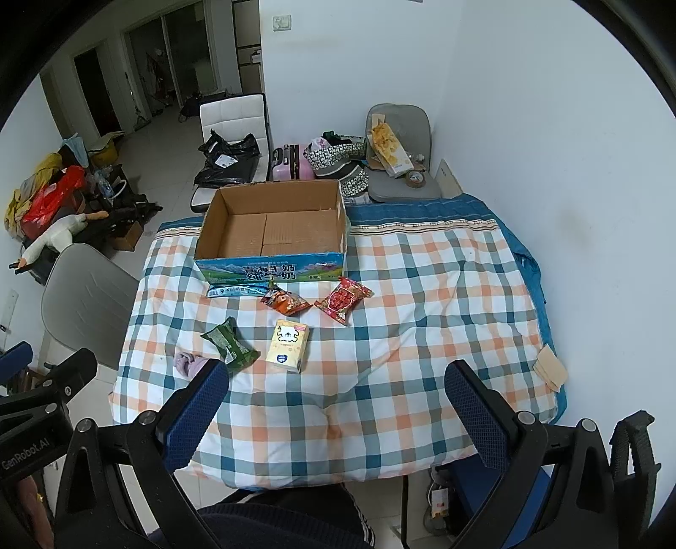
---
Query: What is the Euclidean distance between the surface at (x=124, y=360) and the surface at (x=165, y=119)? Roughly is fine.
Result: Straight line: 435 cm.
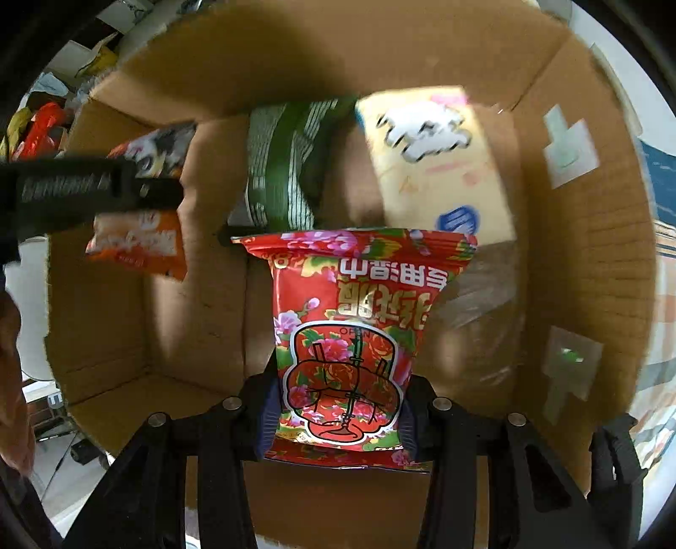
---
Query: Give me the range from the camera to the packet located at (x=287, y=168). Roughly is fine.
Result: Close to 12 cm.
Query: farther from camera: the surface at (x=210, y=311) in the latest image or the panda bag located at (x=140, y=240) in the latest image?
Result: The surface at (x=210, y=311) in the latest image is farther.
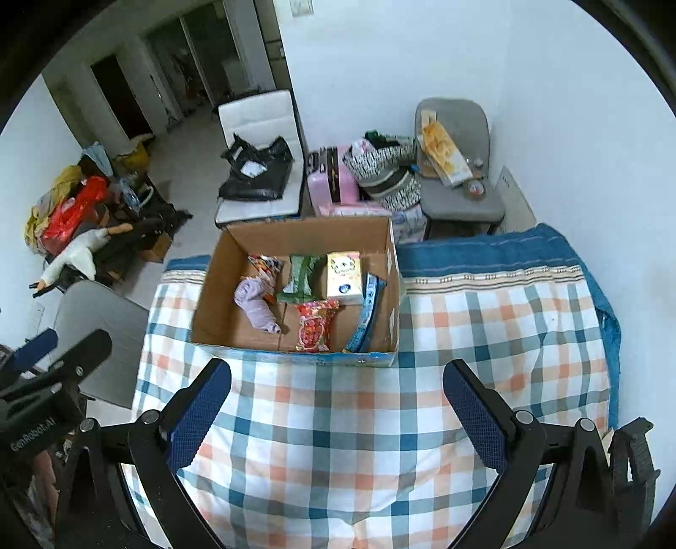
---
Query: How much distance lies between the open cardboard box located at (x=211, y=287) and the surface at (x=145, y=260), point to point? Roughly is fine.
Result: They're about 174 cm apart.
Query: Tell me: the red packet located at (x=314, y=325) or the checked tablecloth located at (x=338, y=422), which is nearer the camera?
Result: It's the checked tablecloth.
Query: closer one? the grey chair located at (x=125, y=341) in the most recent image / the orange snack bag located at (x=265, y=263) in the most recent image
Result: That's the orange snack bag.
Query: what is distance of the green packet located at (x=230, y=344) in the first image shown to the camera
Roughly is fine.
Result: The camera is 46 cm from the green packet located at (x=230, y=344) in the first image shown.
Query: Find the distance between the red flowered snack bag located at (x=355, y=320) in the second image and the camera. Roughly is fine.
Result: Depth: 8 cm.
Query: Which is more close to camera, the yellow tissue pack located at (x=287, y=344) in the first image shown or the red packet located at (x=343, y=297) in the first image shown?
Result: The yellow tissue pack is the nearer one.
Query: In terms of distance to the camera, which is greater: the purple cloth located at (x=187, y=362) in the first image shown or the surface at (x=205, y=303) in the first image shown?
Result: the surface at (x=205, y=303) in the first image shown
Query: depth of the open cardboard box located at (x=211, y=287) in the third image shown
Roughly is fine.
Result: Looks like 45 cm.
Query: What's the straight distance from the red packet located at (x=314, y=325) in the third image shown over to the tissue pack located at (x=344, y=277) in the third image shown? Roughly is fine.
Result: 10 cm or so.
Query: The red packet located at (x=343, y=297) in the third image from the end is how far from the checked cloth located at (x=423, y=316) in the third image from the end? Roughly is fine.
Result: I get 19 cm.
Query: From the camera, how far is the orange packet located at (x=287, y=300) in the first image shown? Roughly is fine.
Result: Depth: 54 cm.
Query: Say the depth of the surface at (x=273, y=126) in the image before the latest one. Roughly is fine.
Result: Its depth is about 12 cm.
